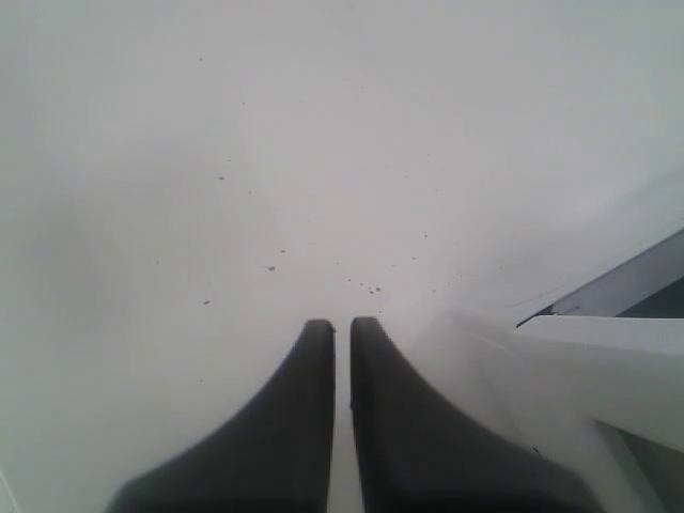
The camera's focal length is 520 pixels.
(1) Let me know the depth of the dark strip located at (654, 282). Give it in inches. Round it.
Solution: 14in, roughly.
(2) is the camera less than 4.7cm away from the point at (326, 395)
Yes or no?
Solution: No.
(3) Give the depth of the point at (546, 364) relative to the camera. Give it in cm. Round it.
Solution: The point at (546, 364) sits about 35cm away.
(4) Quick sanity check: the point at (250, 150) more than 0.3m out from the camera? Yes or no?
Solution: Yes.
